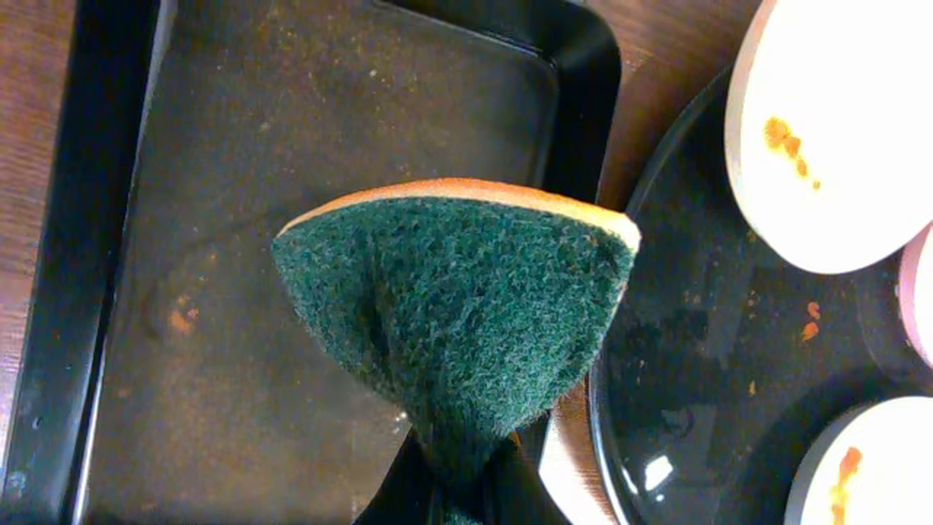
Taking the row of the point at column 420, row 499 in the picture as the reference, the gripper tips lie above it.
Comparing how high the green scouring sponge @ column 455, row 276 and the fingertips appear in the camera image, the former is higher.
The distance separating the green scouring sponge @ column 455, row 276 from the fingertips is 4.2 cm.
